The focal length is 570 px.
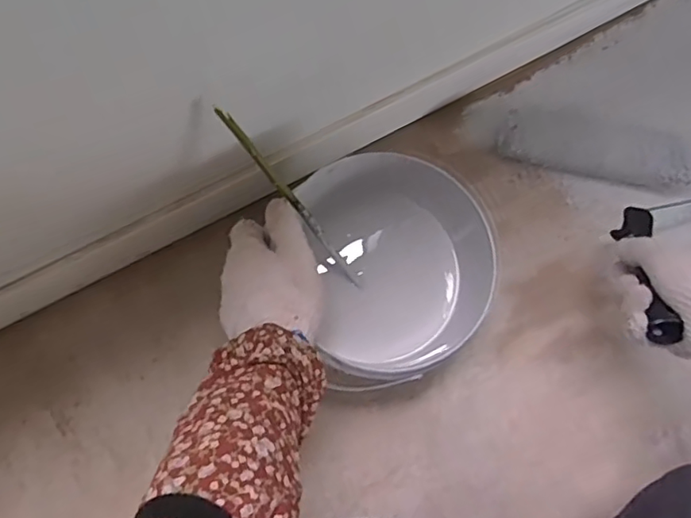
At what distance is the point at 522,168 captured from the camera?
27.71 inches

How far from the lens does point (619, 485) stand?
0.647 m

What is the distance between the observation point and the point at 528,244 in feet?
2.252

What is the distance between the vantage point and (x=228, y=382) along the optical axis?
0.383 m

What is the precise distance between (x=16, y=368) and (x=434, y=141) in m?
0.561

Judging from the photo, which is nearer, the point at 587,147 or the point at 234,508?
the point at 234,508

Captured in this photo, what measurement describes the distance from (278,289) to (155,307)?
0.838 feet

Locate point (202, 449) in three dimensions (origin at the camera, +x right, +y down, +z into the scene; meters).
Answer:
(-0.082, 0.109, 0.323)

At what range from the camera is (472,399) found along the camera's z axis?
0.659m

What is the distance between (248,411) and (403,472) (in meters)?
0.337

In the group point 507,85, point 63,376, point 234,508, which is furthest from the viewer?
point 507,85

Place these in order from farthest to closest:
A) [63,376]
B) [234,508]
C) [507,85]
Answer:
[507,85] > [63,376] > [234,508]

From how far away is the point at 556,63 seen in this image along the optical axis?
0.736m

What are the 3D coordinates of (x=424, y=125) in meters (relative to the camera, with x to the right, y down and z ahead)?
(0.098, -0.168, 0.719)

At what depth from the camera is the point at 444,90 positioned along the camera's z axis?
2.321ft

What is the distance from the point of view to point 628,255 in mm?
539

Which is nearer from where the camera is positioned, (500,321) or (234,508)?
(234,508)

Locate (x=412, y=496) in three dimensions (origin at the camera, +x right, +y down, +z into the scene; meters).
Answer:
(0.072, 0.257, 0.627)

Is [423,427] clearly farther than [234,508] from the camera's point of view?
Yes

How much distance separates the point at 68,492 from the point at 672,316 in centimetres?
61.4

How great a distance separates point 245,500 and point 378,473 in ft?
1.178

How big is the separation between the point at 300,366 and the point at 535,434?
1.198 feet

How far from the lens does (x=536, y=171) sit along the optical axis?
703 millimetres
